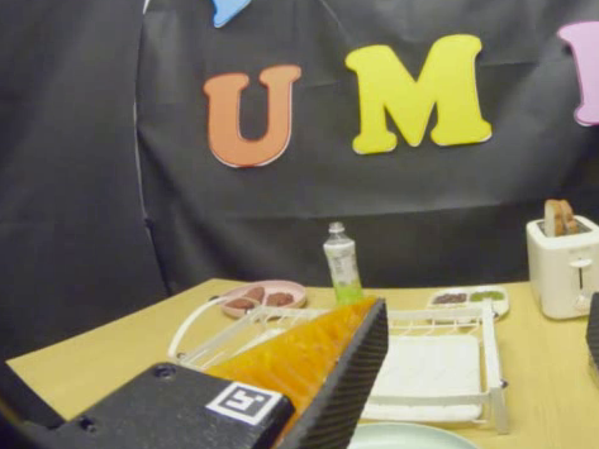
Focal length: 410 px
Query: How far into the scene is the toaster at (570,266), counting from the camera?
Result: 53.1 centimetres
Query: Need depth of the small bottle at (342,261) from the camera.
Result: 78.6 centimetres
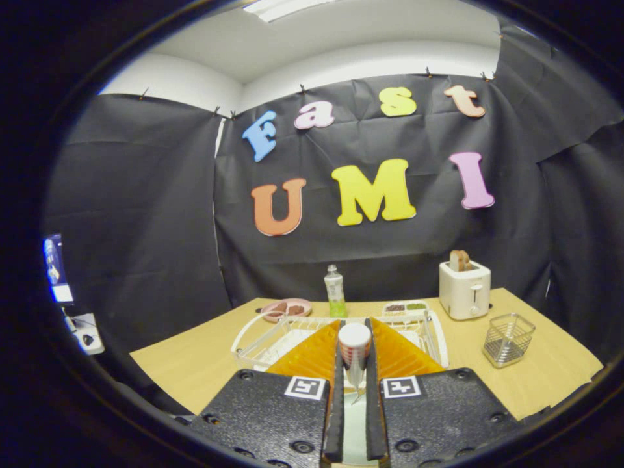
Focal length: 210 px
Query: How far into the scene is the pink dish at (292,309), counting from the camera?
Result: 76.8 centimetres
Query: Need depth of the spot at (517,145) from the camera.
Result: 55.8 centimetres
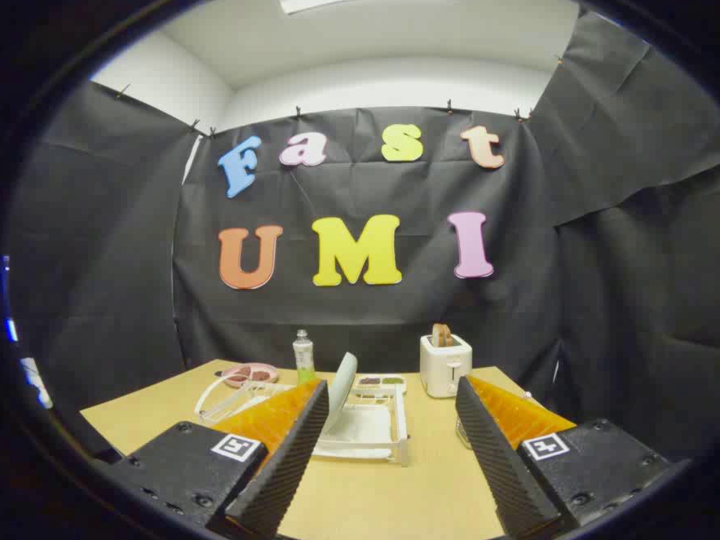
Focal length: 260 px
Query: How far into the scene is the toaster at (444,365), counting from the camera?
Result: 61.5 centimetres
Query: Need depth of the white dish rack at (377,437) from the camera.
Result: 42.5 centimetres
